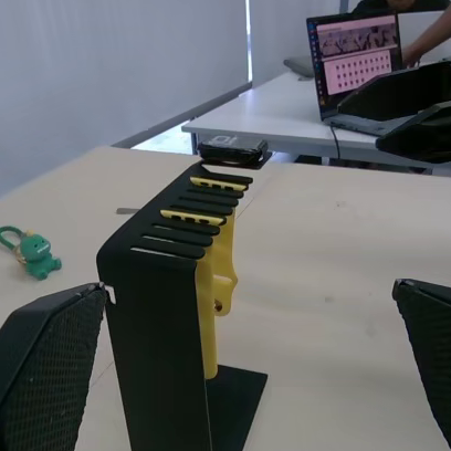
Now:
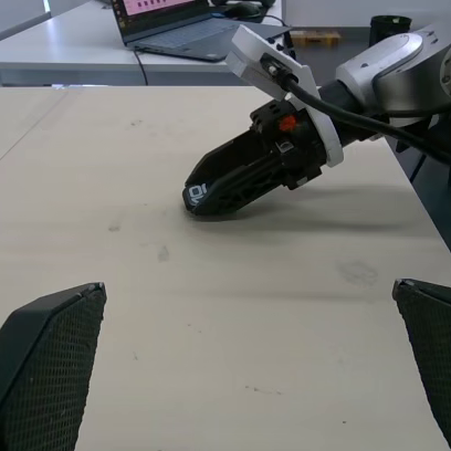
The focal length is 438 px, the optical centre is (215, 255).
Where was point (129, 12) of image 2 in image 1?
[330, 92]
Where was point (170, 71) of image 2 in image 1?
[363, 147]
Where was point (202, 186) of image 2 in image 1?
hidden
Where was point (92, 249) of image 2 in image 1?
[311, 321]
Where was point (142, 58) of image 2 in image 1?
[337, 133]
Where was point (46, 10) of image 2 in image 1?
[249, 79]
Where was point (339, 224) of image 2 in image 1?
out of view
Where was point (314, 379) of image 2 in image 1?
out of view
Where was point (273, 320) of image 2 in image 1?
out of view
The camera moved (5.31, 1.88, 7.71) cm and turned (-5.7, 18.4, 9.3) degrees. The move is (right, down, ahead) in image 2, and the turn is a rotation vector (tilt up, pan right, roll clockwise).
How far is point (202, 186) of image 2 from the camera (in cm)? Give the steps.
Match in image 1: hidden, so can't triangulate
Depth ≈ 33.9 cm
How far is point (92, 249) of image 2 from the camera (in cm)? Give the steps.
Match in image 1: (311, 321)
Lens distortion: small
With the camera's turn undone = (311, 321) rotated by (5.7, -18.4, -9.3) degrees = (175, 271)
Parallax in x = 175 − 92 = 83 px
Pixels from centre = 175 − 215 = -40 px
Depth = (focal length × move right − pixels from centre × move ahead) / parallax = (438 × 5.31 − (-40) × 7.71) / 83 = (2325.78 − (-308.4)) / 83 = 2634.18 / 83 = 31.7 cm
